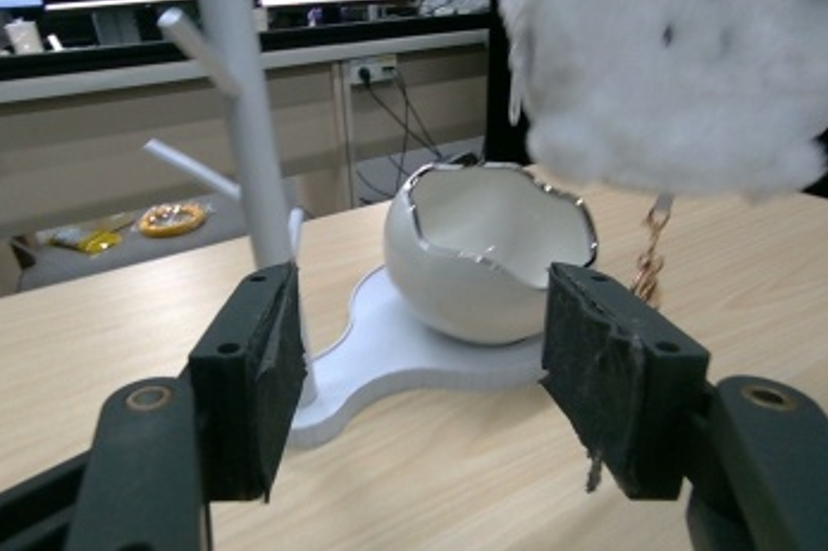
What's the white egg-shaped bowl's width? Use a full sentence. The white egg-shaped bowl measures 13.0 cm across.
So how far away from us is the white egg-shaped bowl in this picture? Use a full sentence. As far as I can tell, the white egg-shaped bowl is 37.1 cm from the camera.
